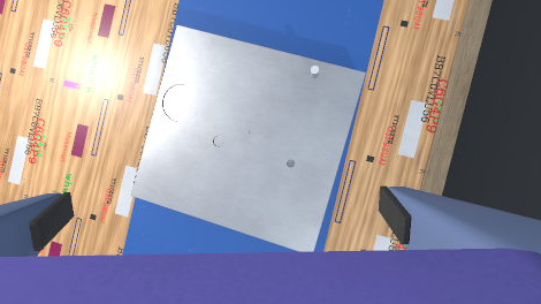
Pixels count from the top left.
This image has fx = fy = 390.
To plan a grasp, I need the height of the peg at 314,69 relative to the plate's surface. Approximately 3.5 centimetres
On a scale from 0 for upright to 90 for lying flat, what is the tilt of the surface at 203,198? Approximately 90°
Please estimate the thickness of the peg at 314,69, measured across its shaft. Approximately 0.8 centimetres
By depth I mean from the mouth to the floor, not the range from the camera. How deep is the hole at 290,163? Approximately 0.7 centimetres
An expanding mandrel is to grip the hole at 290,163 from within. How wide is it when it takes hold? Approximately 0.9 centimetres
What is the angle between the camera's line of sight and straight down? Approximately 7°
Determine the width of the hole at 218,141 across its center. Approximately 1.3 centimetres
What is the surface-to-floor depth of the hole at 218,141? Approximately 0.4 centimetres
